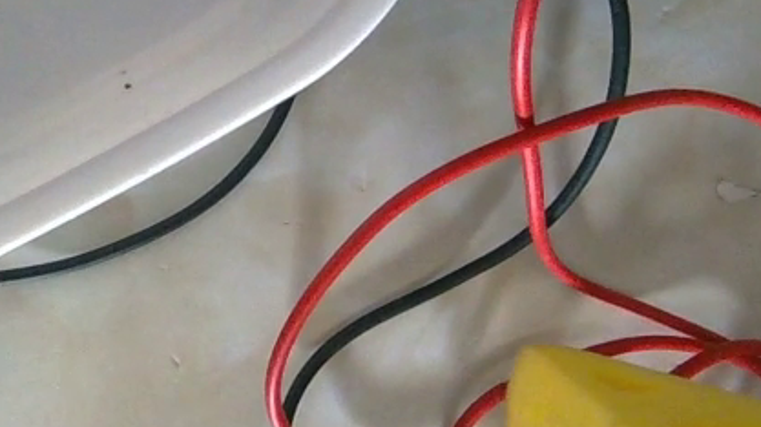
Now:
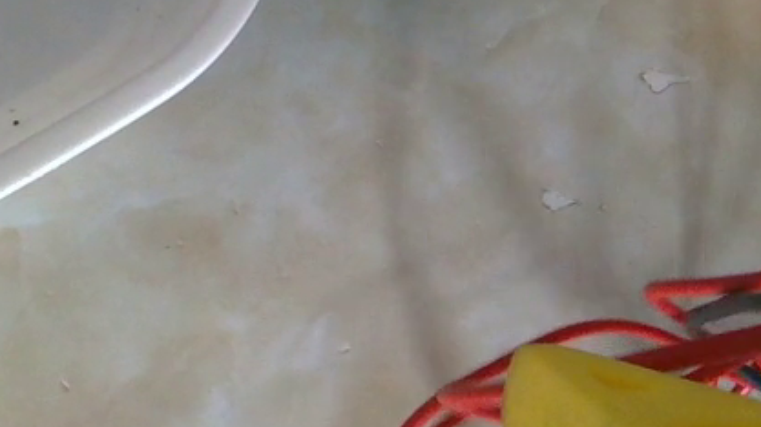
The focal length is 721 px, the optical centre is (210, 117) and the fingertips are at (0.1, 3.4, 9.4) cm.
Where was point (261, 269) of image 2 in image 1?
[383, 252]
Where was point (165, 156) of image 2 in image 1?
[290, 125]
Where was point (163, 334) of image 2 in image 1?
[276, 315]
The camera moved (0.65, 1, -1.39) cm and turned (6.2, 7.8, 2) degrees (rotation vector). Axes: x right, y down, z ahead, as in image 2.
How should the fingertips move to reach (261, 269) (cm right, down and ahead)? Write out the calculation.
Same point in image 1: (383, 252)
Lens distortion: small
Without the rotation = (383, 252) rotated by (-6.2, -7.8, -2) degrees = (291, 326)
Shift in y = 326 − 269 = 57 px
Pixels from centre = 326 − 117 = 209 px
Depth = (focal length × move down − pixels from centre × move ahead) ÷ shift = (721 × 1 − 209 × (-1.39)) ÷ 57 = (721 − (-290.51)) ÷ 57 = 1011.51 ÷ 57 = 17.7 cm
Right of the camera = (x − centre x) × depth ÷ focal length = (261 − 210) × 17.7 ÷ 721 = 1.3 cm
Down from the camera = (y − centre y) × depth ÷ focal length = (269 − 117) × 17.7 ÷ 721 = 3.7 cm
Offset = (right, down, depth) − fingertips = (1.3, 3.7, 17.7) − (0.1, 3.4, 9.4) = (1.2, 0.3, 8.3) cm
Between the fingers? no
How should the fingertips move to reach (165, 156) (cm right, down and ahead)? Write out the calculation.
Same point in image 1: (290, 125)
Lens distortion: small
Without the rotation = (290, 125) rotated by (-6.2, -7.8, -2) degrees = (193, 202)
Shift in y = 202 − 156 = 46 px
Pixels from centre = 202 − 117 = 85 px
Depth = (focal length × move down − pixels from centre × move ahead) ÷ shift = (721 × 1 − 85 × (-1.39)) ÷ 46 = (721 − (-118.15)) ÷ 46 = 839.15 ÷ 46 = 18.2 cm
Right of the camera = (x − centre x) × depth ÷ focal length = (165 − 210) × 18.2 ÷ 721 = -1.1 cm
Down from the camera = (y − centre y) × depth ÷ focal length = (156 − 117) × 18.2 ÷ 721 = 1.0 cm
Offset = (right, down, depth) − fingertips = (-1.1, 1.0, 18.2) − (0.1, 3.4, 9.4) = (-1.2, -2.4, 8.8) cm
Between the fingers? no
